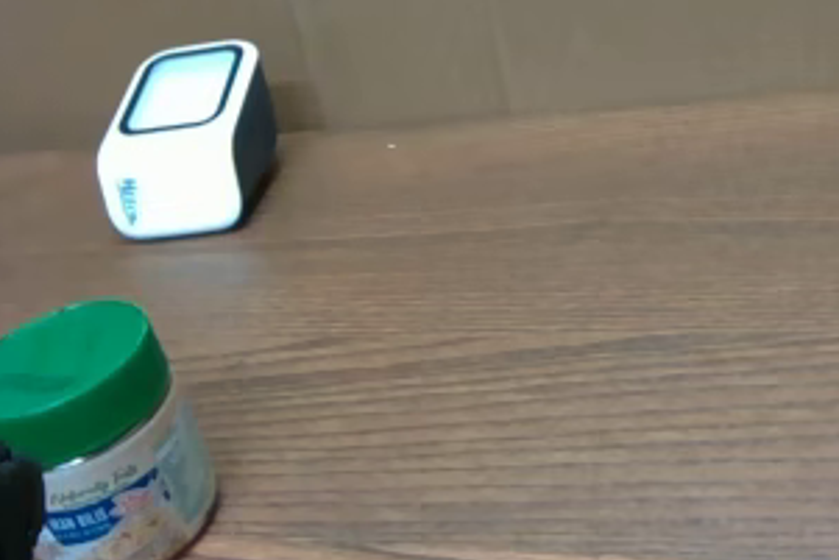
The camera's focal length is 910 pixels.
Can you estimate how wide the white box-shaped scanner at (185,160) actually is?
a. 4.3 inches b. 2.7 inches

a.

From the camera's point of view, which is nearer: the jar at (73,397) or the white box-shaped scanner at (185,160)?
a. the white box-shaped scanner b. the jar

b.

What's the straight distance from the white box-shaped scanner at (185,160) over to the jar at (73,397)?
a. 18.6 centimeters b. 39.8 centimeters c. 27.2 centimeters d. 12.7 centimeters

c.

